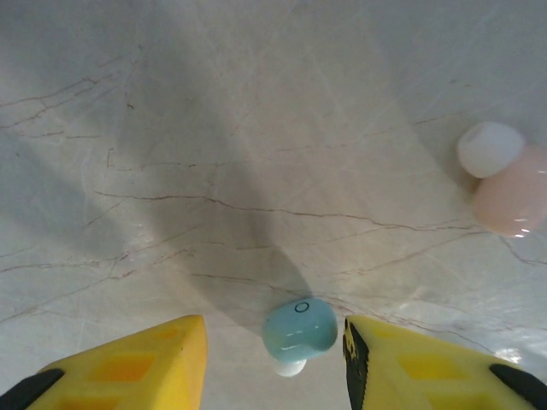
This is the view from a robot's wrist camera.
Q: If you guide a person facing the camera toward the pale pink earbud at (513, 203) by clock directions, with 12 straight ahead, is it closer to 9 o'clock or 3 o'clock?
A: 9 o'clock.
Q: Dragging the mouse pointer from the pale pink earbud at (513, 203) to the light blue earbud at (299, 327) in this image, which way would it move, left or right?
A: Left.
